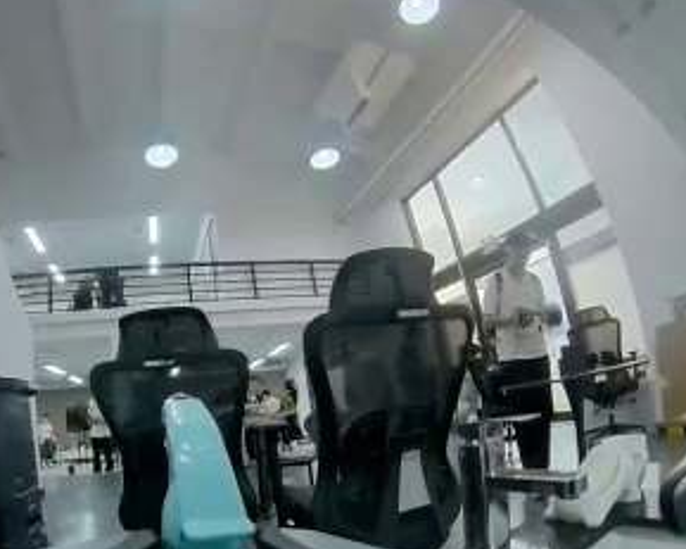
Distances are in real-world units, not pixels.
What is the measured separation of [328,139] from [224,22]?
2.587 metres

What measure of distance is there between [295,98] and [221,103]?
1131 mm

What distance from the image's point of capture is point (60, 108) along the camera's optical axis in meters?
4.231

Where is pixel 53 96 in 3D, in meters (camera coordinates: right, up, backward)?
(-3.914, 2.941, -4.048)

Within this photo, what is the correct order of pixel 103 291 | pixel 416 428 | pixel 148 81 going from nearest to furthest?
pixel 416 428 → pixel 148 81 → pixel 103 291

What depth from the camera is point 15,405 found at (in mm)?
1039

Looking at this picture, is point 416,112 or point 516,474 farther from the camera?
point 416,112

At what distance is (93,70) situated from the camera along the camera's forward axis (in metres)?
4.084

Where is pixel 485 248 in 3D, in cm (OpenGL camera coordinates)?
(216.4, 42.8, -580.0)

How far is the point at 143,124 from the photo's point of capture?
16.599 feet

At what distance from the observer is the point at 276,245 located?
6664mm

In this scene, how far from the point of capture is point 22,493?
2.882 feet

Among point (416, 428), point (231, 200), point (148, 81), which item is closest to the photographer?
point (416, 428)

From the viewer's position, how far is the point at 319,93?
5649 mm

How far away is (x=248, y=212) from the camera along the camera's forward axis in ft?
22.572

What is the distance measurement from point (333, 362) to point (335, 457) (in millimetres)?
264

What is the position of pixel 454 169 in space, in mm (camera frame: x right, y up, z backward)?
(1879, 1732, -6354)

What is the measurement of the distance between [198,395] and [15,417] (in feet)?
3.163

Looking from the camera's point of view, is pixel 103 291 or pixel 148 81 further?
pixel 103 291

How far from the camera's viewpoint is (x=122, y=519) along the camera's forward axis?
0.813m

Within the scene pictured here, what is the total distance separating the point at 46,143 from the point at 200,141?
2.580m

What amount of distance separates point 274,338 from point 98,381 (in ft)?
17.613
